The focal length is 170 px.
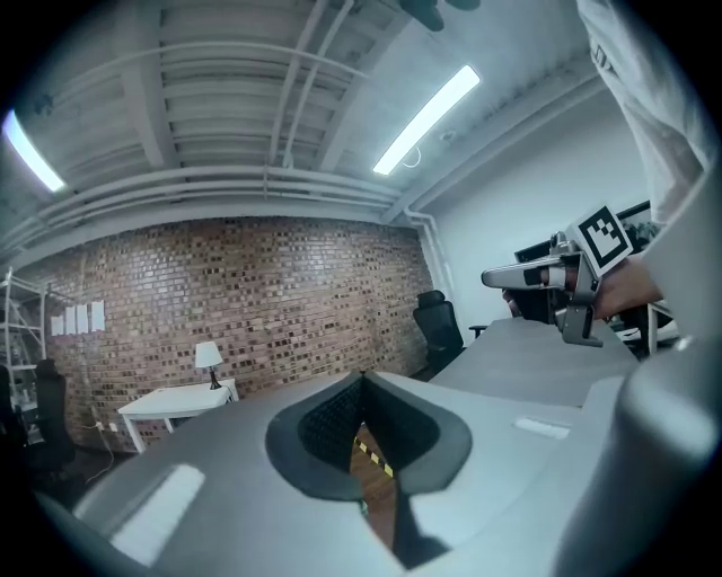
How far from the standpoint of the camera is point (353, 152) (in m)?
1.752

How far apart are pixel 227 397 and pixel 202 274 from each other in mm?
1126

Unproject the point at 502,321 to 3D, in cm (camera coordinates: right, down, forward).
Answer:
(120.1, 28.2, 118.3)

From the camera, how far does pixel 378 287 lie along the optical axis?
2.265 meters

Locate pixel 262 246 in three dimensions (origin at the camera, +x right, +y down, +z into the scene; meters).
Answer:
(-1.033, -0.447, 1.634)

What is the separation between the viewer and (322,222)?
2.057 meters

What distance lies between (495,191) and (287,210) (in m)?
2.724

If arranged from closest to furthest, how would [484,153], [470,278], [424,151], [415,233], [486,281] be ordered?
[486,281] → [484,153] → [424,151] → [470,278] → [415,233]

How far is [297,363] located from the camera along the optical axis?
155.8 cm

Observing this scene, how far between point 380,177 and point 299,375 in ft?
9.076

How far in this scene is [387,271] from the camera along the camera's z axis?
7.933 feet

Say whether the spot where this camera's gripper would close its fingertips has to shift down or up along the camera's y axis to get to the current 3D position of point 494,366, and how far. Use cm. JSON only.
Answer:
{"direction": "down", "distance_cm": 29.5}

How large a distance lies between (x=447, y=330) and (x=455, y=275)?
1095 millimetres

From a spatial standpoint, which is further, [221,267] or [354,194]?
[354,194]

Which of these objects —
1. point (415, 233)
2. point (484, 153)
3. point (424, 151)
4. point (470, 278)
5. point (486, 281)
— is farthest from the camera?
point (415, 233)

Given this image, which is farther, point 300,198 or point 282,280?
point 300,198

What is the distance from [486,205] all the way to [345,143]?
6.497ft

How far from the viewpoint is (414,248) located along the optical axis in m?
2.856

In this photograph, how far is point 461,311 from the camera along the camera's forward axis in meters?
2.432

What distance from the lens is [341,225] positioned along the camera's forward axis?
2190 millimetres

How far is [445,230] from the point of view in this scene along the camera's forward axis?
249.8 cm

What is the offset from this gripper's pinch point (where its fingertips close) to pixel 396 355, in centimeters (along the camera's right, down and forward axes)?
(47.6, 84.5, 205.3)

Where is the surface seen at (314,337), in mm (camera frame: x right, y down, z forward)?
(-479, 513, 1707)

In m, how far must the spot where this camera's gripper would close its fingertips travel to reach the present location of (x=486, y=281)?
0.191

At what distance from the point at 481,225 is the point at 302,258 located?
7.893ft

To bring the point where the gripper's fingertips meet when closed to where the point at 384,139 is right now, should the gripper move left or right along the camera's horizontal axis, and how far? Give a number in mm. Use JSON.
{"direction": "right", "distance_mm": 273}

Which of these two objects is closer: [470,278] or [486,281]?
[486,281]
